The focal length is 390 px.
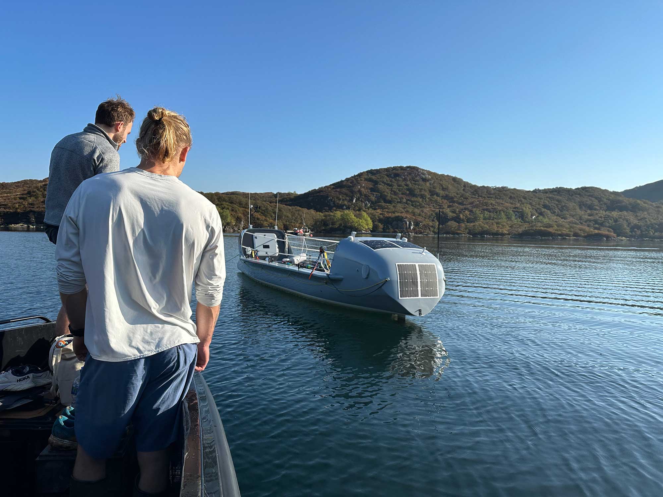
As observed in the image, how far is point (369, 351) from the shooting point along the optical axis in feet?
41.1

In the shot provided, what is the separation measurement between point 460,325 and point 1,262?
31.5 m

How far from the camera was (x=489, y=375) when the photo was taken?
10281 millimetres

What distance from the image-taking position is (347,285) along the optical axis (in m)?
17.1

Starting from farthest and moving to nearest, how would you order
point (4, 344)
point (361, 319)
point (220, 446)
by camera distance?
point (361, 319)
point (4, 344)
point (220, 446)

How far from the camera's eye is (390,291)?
1518 cm

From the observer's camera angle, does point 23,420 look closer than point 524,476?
Yes

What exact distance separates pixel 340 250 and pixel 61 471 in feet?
48.7

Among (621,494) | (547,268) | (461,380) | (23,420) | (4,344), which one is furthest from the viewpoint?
(547,268)

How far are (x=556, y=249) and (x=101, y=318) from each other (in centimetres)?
7605

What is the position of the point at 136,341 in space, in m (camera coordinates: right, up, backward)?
(-1.06, -0.50, -2.12)

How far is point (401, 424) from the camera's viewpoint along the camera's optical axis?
7594mm

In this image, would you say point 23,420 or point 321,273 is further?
point 321,273

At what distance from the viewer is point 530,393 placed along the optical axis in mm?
9203

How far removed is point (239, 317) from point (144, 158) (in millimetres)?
14660

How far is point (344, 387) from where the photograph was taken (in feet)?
31.2

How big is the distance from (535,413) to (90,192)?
29.8 ft

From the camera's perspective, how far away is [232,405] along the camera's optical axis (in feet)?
26.6

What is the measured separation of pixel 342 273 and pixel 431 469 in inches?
448

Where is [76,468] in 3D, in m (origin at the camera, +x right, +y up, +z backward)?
(-1.50, -1.29, -2.30)

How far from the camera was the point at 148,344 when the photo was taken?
216cm

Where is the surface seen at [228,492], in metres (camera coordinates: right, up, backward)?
(-0.58, -1.38, -2.21)
